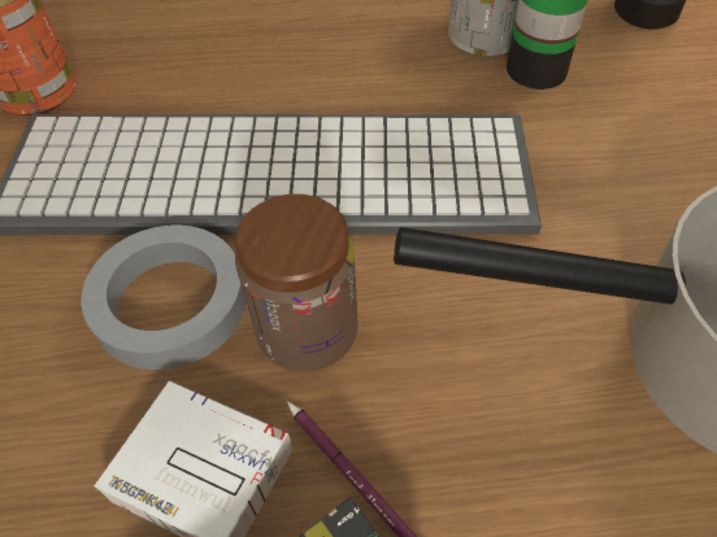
Depth estimate for the pen at (365,489), please.
Answer: approximately 405 mm
Quick one: depth of the surface at (105,296)?
Answer: approximately 475 mm
Find the distance between the surface at (324,64) and the camera.
Answer: approximately 663 mm
Checking: how far is the surface at (14,46) from my camera right now?
Answer: approximately 569 mm
Guess how far the surface at (378,519) is from the lens.
Answer: approximately 402 mm
From the camera's point of view, is the surface at (147,190) more than 700 mm away?
Answer: no
What depth does the camera see the surface at (130,158) at?
Answer: approximately 566 mm
